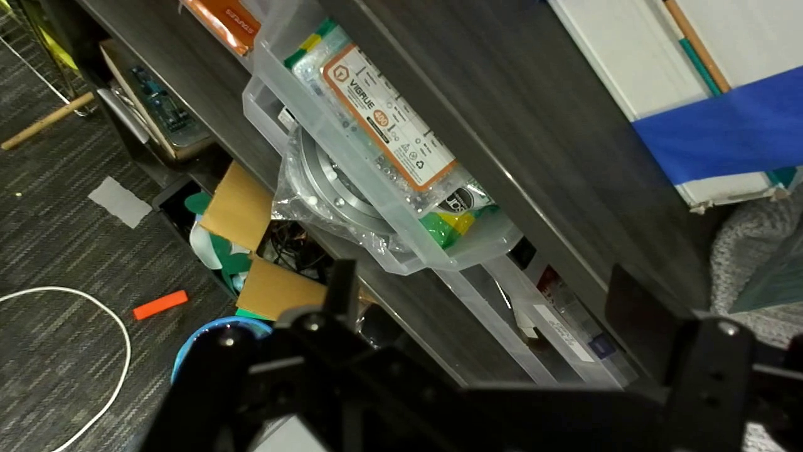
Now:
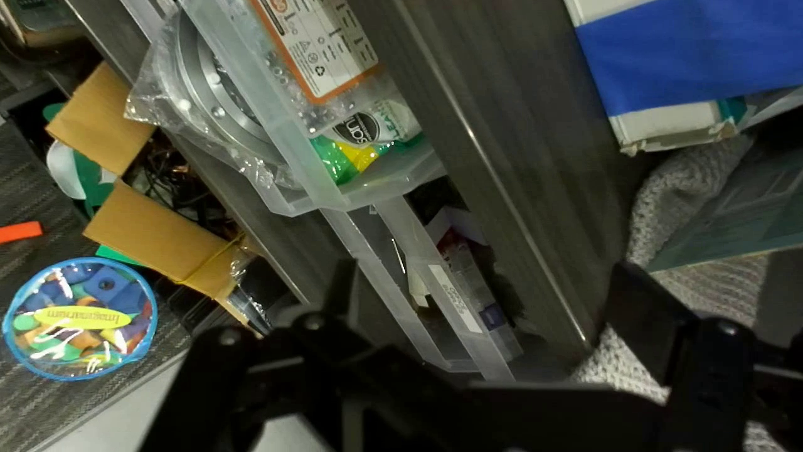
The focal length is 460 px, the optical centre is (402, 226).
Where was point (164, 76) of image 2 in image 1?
[295, 181]
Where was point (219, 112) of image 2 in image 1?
[340, 201]
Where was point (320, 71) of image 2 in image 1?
[420, 165]
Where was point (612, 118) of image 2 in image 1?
[677, 186]
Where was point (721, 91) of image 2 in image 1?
[767, 165]
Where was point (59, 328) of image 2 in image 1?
hidden
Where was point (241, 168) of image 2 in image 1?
[360, 242]
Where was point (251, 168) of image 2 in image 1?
[367, 240]
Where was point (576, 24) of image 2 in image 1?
[631, 119]
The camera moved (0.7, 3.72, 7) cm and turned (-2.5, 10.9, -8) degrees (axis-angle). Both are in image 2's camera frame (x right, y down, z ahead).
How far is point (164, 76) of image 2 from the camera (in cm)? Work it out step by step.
Match in image 1: (295, 181)
Lens distortion: small
Without the rotation = (295, 181) rotated by (2.5, -10.9, 8) degrees = (206, 135)
Disparity in y = 135 − 76 = 59 px
Pixels from centre = 135 − 226 = -91 px
Depth = (focal length × move down − pixels from centre × move ahead) / disparity = (460 × 3.72 − (-91) × 7) / 59 = (1711.2 − (-637)) / 59 = 2348.2 / 59 = 39.8 cm
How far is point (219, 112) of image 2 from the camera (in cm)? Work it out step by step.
Match in image 1: (340, 201)
Lens distortion: small
Without the rotation = (340, 201) rotated by (2.5, -10.9, 8) degrees = (253, 164)
Disparity in y = 164 − 112 = 52 px
Pixels from centre = 164 − 226 = -62 px
Depth = (focal length × move down − pixels from centre × move ahead) / disparity = (460 × 3.72 − (-62) × 7) / 52 = (1711.2 − (-434)) / 52 = 2145.2 / 52 = 41.3 cm
